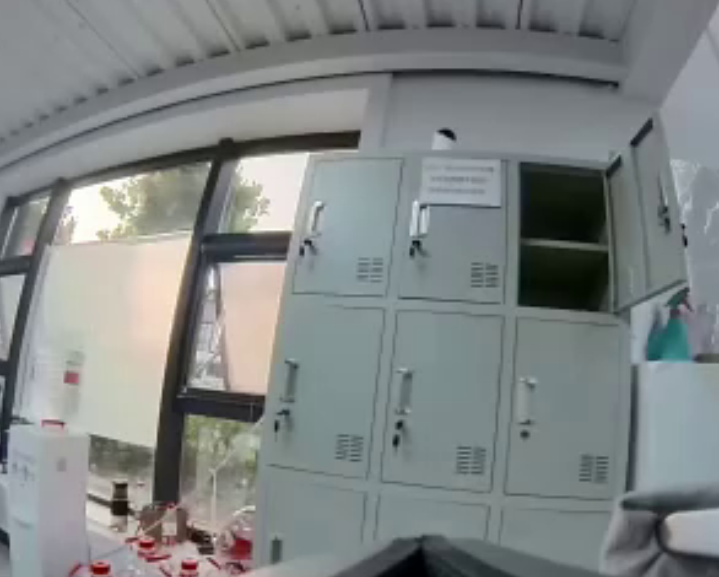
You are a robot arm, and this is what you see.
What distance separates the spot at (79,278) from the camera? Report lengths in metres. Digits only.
2.29
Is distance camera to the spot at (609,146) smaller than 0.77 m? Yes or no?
No
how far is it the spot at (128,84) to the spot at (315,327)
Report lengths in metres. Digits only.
2.30
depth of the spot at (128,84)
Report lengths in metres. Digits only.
2.14
